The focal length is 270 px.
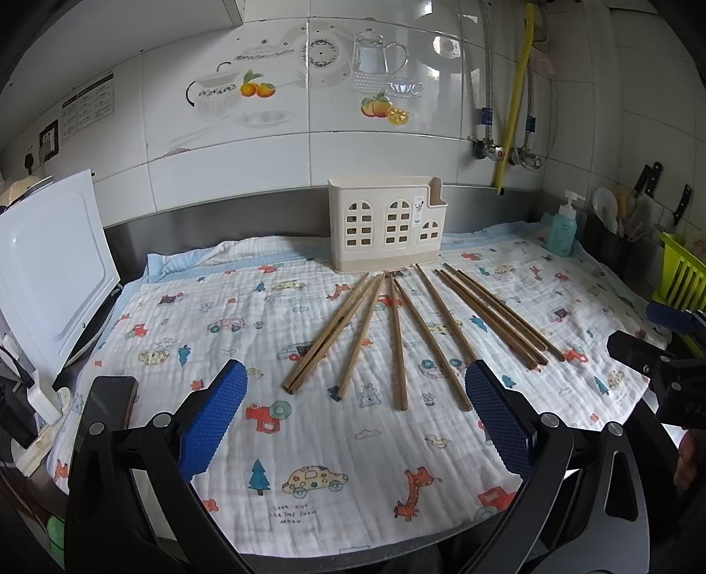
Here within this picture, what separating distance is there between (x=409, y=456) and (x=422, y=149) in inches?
21.30

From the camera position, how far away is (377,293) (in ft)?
1.238

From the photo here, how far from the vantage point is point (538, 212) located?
0.640 m

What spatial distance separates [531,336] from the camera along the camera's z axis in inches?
11.82

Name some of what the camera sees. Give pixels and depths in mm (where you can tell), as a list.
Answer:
- phone (108, 398)
- printed cloth (309, 442): 201 mm
- white board (49, 274)
- cream utensil holder (386, 230): 411 mm

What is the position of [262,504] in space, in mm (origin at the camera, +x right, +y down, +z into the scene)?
(-71, 166, 147)

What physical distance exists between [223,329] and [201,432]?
0.277 meters

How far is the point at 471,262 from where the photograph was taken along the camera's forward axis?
475 mm

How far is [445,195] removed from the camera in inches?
21.58

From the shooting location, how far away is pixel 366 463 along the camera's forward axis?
18.5 cm

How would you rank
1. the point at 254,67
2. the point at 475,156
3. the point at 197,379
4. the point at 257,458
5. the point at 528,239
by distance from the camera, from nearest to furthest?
the point at 257,458 → the point at 197,379 → the point at 254,67 → the point at 475,156 → the point at 528,239

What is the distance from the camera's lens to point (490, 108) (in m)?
0.445

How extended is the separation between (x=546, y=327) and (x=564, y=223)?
34.2cm

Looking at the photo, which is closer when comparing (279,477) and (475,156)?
(279,477)

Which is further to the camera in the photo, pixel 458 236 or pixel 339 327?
pixel 458 236

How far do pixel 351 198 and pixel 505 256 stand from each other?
1.101 ft

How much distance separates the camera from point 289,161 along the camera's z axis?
1.516 ft

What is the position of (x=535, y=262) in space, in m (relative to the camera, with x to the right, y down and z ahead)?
(0.371, -0.049, 0.474)
